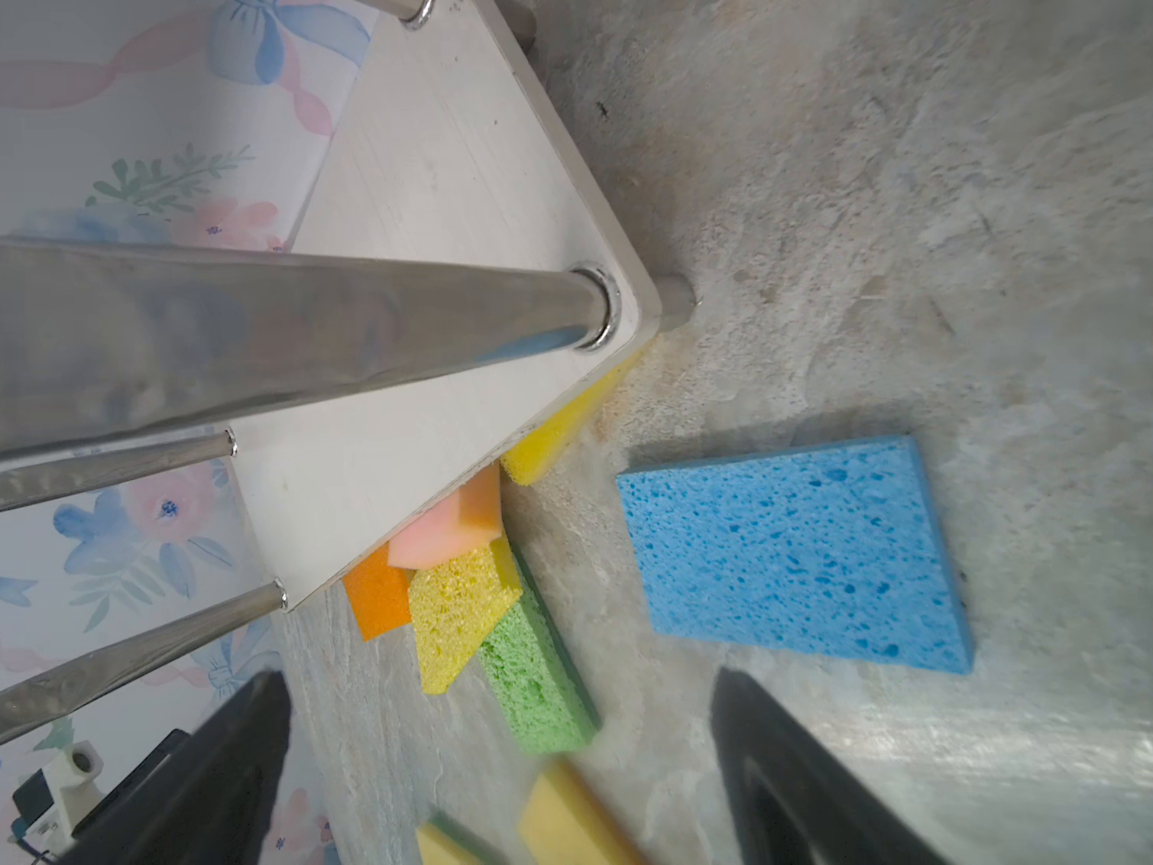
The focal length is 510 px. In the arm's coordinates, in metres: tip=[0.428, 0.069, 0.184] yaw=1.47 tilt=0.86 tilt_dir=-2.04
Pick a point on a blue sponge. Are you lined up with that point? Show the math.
Blue sponge: at (791, 551)
Spot straight below the gripper: (790, 487)
Error right in the picture: about 0.002 m
Error up in the picture: about -0.025 m
Picture right, in the arm's axes = (cos(yaw), sin(yaw)) = (cos(1.47), sin(1.47)) = (0.101, 0.995)
Picture up, in the arm's axes = (-sin(yaw), cos(yaw)) = (-0.995, 0.101)
Move = error right * picture right + error up * picture up = 0.002 * (0.101, 0.995) + (-0.025) * (-0.995, 0.101) = (0.025, -0.001) m
Goal = tip + move = (0.428, 0.069) + (0.025, -0.001) = (0.453, 0.068) m
Distance to move = sqrt(0.025^2 + (-0.001)^2) = 0.025 m
Lined up (within 0.02 m)? 0.025 >= 0.02, so no
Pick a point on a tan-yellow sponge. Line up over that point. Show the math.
Tan-yellow sponge: at (459, 595)
Spot straight below the gripper: (790, 487)
Error right in the picture: about -0.178 m
Error up in the picture: about -0.106 m
Picture right, in the arm's axes = (cos(yaw), sin(yaw)) = (cos(1.47), sin(1.47)) = (0.101, 0.995)
Picture up, in the arm's axes = (-sin(yaw), cos(yaw)) = (-0.995, 0.101)
Move = error right * picture right + error up * picture up = -0.178 * (0.101, 0.995) + (-0.106) * (-0.995, 0.101) = (0.087, -0.188) m
Goal = tip + move = (0.428, 0.069) + (0.087, -0.188) = (0.515, -0.119) m
Distance to move = sqrt(0.087^2 + (-0.188)^2) = 0.207 m
Lined up before the move (within 0.02 m)? 0.207 >= 0.02, so no
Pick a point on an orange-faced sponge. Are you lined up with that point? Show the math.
Orange-faced sponge: at (459, 526)
Spot straight below the gripper: (790, 487)
Error right in the picture: about -0.155 m
Error up in the picture: about -0.050 m
Picture right, in the arm's axes = (cos(yaw), sin(yaw)) = (cos(1.47), sin(1.47)) = (0.101, 0.995)
Picture up, in the arm's axes = (-sin(yaw), cos(yaw)) = (-0.995, 0.101)
Move = error right * picture right + error up * picture up = -0.155 * (0.101, 0.995) + (-0.050) * (-0.995, 0.101) = (0.034, -0.159) m
Goal = tip + move = (0.428, 0.069) + (0.034, -0.159) = (0.462, -0.090) m
Distance to move = sqrt(0.034^2 + (-0.159)^2) = 0.163 m
Lined up (within 0.02 m)? 0.163 >= 0.02, so no
